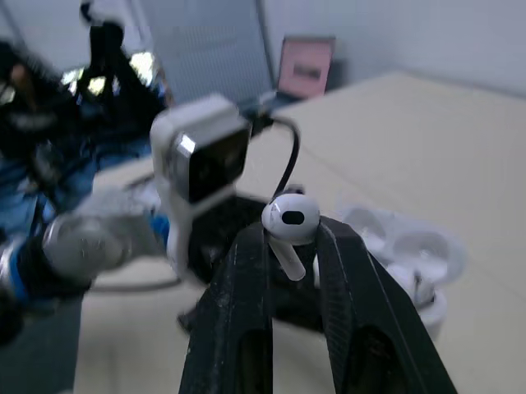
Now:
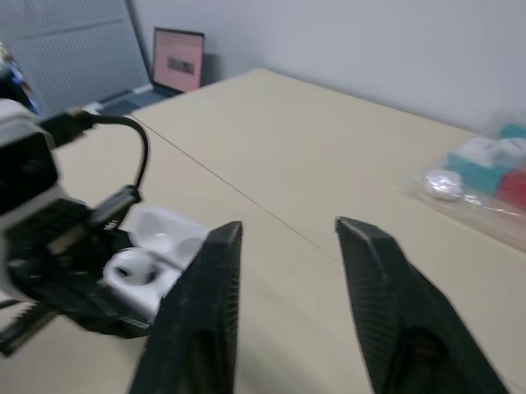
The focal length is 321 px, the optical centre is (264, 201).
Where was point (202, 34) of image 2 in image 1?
[333, 40]
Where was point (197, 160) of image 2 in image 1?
[330, 165]
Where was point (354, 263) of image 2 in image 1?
on the gripper
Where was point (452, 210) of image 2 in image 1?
out of view
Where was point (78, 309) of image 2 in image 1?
moved
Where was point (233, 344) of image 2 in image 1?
on the gripper
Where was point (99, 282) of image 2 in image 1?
moved
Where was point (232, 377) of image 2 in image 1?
on the gripper
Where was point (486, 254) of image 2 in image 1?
out of view
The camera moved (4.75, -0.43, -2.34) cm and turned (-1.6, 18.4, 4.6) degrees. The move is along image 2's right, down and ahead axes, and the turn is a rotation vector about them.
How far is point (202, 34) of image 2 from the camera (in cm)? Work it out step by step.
Same point in image 1: (333, 40)
Lens distortion: small
With the camera's turn undone = (333, 40) rotated by (1.6, -18.4, -4.6) degrees = (216, 29)
Disparity in x = 216 - 202 = 14 px
Pixels from centre = 216 - 264 = -48 px
Depth = (focal length * move right - pixels from centre * move ahead) / disparity = (321 * 4.75 - (-48) * (-2.34)) / 14 = (1524.75 - 112.32) / 14 = 1412.43 / 14 = 100.9 cm
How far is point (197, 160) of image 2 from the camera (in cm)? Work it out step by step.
Same point in image 1: (330, 165)
Lens distortion: small
With the camera's turn undone = (330, 165) rotated by (1.6, -18.4, -4.6) degrees = (223, 155)
Disparity in x = 223 - 197 = 26 px
Pixels from centre = 223 - 264 = -41 px
Depth = (focal length * move right - pixels from centre * move ahead) / disparity = (321 * 4.75 - (-41) * (-2.34)) / 26 = (1524.75 - 95.94) / 26 = 1428.81 / 26 = 55.0 cm
